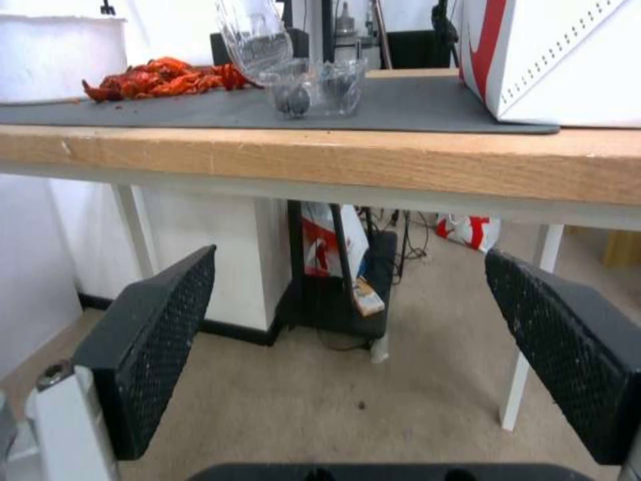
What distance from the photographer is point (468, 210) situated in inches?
8.24

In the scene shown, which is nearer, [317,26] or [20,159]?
[20,159]

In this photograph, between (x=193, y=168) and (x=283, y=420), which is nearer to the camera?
(x=193, y=168)

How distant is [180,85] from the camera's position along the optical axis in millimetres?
500

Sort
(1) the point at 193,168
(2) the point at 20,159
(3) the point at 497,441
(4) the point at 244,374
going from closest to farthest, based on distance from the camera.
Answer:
1. (1) the point at 193,168
2. (2) the point at 20,159
3. (3) the point at 497,441
4. (4) the point at 244,374

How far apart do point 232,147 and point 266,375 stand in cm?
100.7

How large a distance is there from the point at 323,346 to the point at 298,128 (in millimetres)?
1048

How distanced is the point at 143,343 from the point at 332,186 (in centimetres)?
16.9

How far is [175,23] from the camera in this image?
3.055 feet

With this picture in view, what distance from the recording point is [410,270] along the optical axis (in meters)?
1.595

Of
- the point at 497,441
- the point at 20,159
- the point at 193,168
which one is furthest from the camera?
the point at 497,441

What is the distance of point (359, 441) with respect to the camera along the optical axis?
0.947m

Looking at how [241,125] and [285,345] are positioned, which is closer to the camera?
[241,125]

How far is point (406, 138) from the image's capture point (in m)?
0.218

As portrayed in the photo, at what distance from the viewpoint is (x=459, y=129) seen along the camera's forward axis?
0.740ft

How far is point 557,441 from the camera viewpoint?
905 mm

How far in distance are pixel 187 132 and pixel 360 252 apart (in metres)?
1.179

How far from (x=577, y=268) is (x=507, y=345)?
622mm

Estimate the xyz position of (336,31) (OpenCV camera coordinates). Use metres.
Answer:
(0.091, -0.863, 1.753)

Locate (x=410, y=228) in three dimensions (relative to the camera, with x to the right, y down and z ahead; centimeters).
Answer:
(54.0, -6.3, 192.4)

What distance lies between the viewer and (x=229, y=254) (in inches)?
46.29

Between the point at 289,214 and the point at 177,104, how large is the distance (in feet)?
2.636

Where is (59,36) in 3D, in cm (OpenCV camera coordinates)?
(-37.2, -22.2, 46.1)
